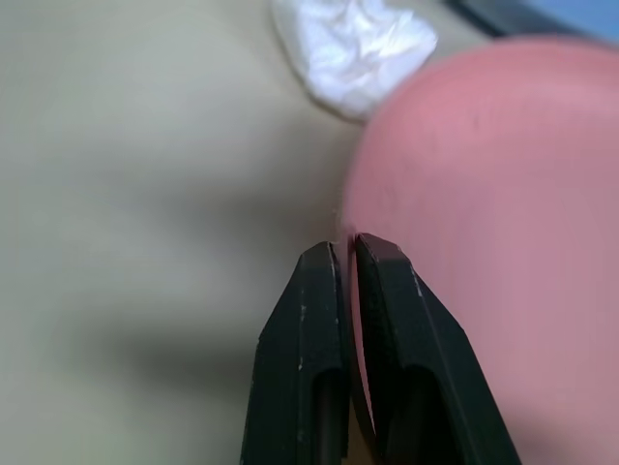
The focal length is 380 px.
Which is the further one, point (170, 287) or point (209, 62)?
point (209, 62)

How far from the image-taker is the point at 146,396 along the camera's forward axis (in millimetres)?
93

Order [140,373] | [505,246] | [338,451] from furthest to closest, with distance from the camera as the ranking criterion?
[505,246] > [140,373] > [338,451]

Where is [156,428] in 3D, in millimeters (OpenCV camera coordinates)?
(-35, 47, 90)

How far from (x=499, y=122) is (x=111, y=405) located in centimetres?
15.2

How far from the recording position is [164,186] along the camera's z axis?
120 mm

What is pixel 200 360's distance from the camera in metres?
0.098

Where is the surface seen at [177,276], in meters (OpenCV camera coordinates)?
(-0.036, 0.013, 0.108)

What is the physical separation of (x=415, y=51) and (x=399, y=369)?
0.112m

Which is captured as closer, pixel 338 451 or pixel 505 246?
pixel 338 451

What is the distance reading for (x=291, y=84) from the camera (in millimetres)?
148

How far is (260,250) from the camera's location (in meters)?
0.114

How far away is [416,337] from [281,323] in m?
0.023

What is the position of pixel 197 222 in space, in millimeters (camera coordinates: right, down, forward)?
(-33, -3, 116)

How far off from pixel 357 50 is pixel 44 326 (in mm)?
124

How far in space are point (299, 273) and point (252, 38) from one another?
0.392ft

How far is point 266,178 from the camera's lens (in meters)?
0.126

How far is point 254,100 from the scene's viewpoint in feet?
0.463

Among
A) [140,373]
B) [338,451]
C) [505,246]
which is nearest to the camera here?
[338,451]

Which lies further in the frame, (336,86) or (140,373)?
(336,86)

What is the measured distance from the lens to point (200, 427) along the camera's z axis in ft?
0.295

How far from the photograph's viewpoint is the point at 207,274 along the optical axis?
10.9 cm

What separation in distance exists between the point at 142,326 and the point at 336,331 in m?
0.062
